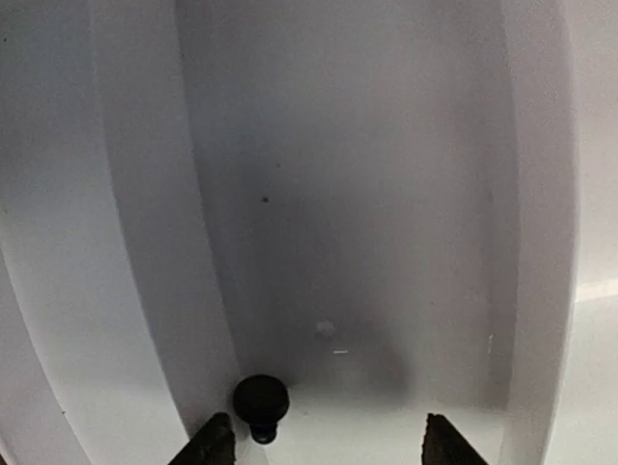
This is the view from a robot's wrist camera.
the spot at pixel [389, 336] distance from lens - 100 millimetres
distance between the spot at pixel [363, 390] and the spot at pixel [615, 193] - 85 millimetres
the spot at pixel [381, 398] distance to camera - 106 millimetres
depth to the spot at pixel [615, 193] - 77 millimetres
